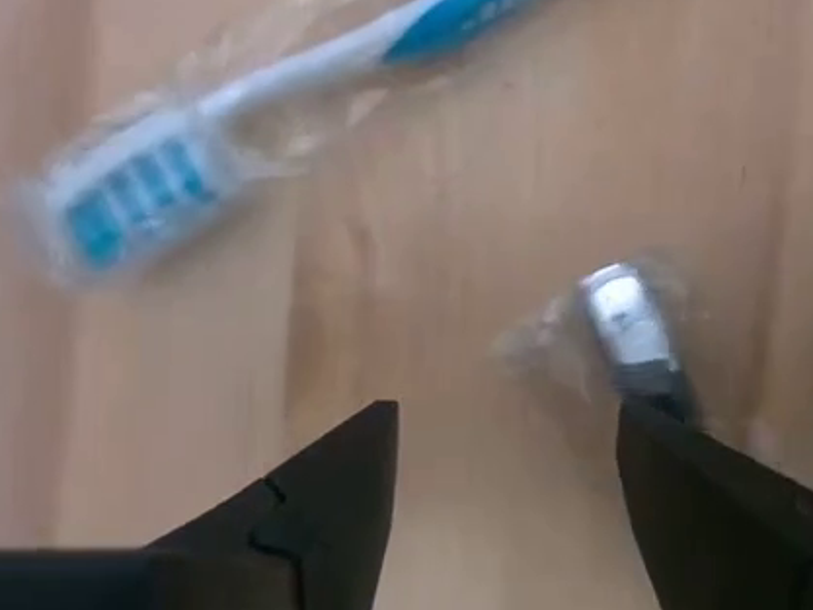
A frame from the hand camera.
### For the next grasp on the blue toothbrush near (x=153, y=191), shift left or shift right?
Left

### Where's the wrapped razor near (x=632, y=334) relative to the claw, left or right?
Right

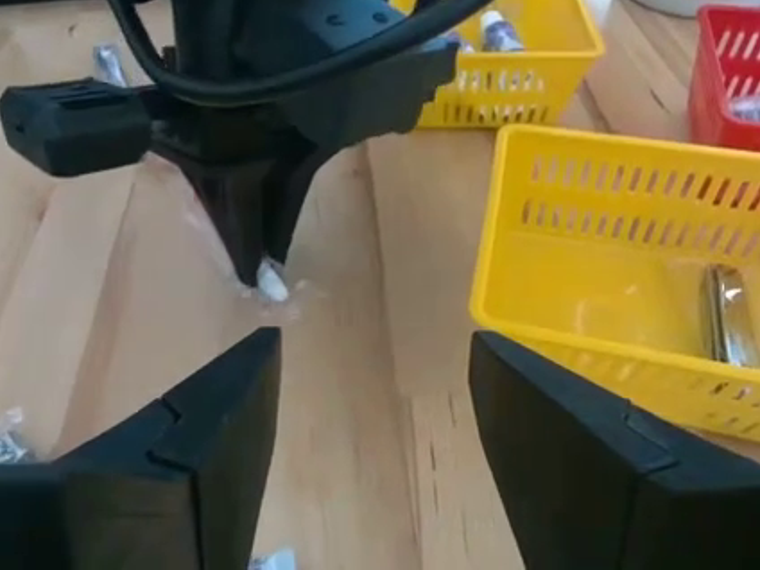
### For the next grasp on the yellow bins near (x=678, y=266), shift left or shift right?
Right

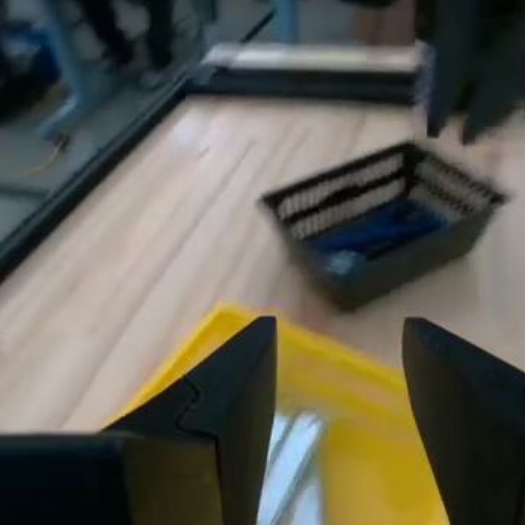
### For the next grasp on the black bin near (x=408, y=269), shift left or shift right?
Right

